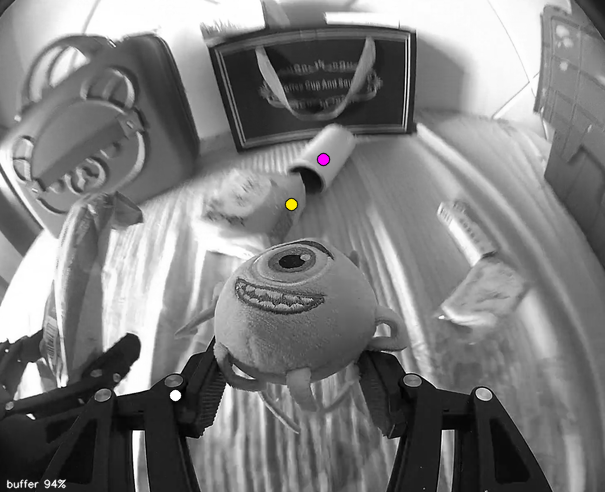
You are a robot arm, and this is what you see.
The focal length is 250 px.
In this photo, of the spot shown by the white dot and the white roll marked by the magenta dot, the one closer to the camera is the spot shown by the white dot.
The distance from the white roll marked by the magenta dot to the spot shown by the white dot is 9.7 inches.
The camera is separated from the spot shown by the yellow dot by 8.8 inches.
